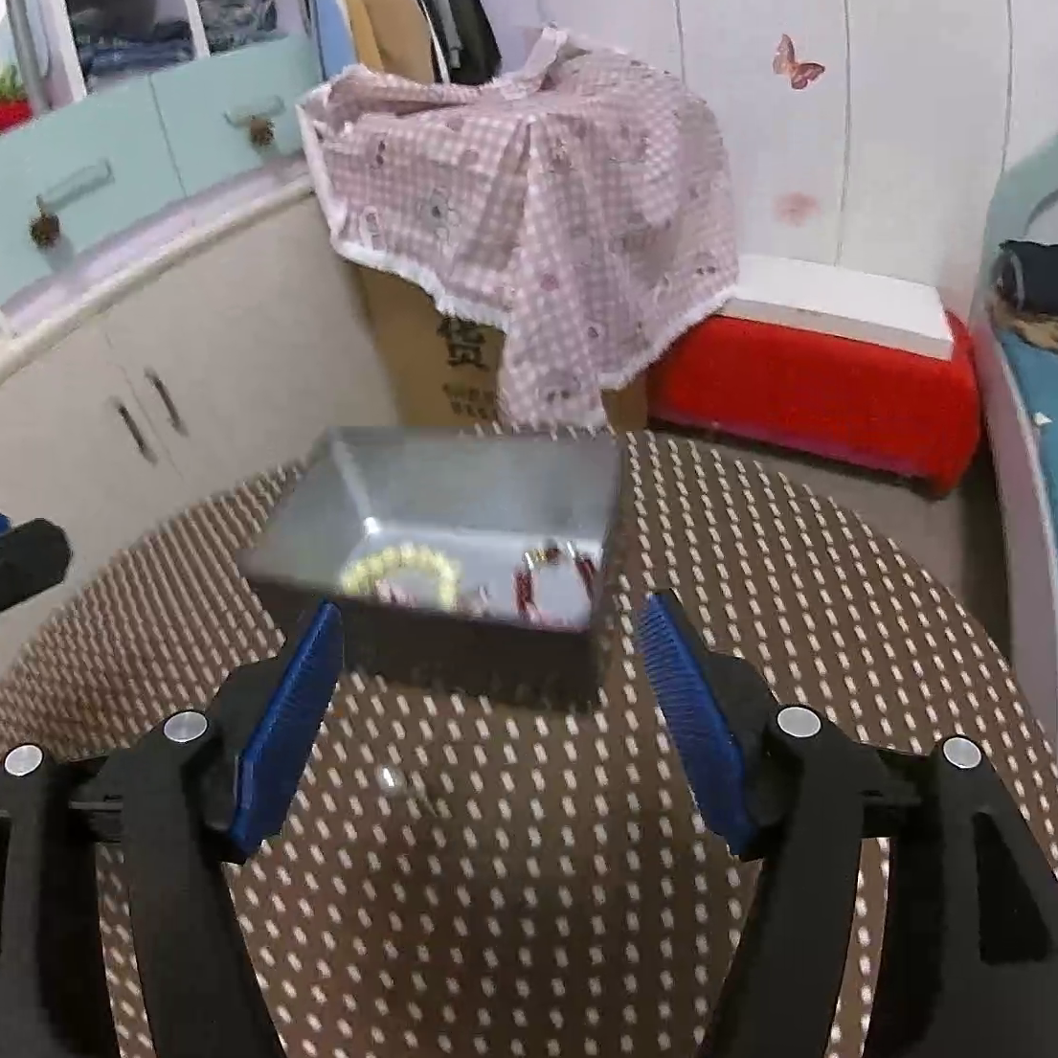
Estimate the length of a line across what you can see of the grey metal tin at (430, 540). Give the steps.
Real size ≈ 11.4 cm
Opposite edges: (410, 686), (447, 430)
Size in pixels = √((447 - 410)² + (686 - 430)²) = 259 px
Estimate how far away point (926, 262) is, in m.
1.071
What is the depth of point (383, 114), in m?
0.916
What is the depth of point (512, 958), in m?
0.148
